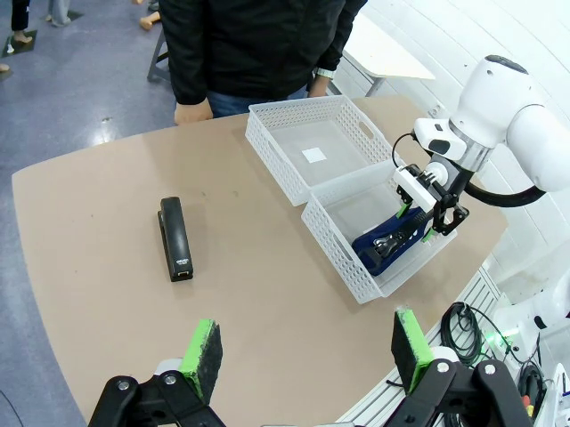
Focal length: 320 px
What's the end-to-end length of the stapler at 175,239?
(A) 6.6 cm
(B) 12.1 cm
B
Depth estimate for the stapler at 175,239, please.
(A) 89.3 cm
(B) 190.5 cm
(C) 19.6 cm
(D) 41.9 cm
D
